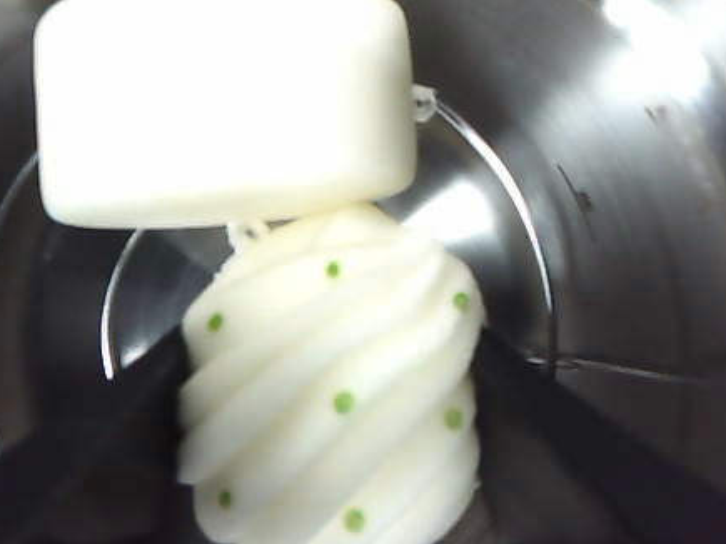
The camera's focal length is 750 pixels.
Are my finger tips less than 6.2 centimetres off from the ridged bun at (336, 413)? Answer: Yes
What left-right and up-down translation of the end effector aligns it with the smooth bun at (224, 97), leaving depth alone? (in cm) Answer: Left by 1.4 centimetres, then up by 4.4 centimetres
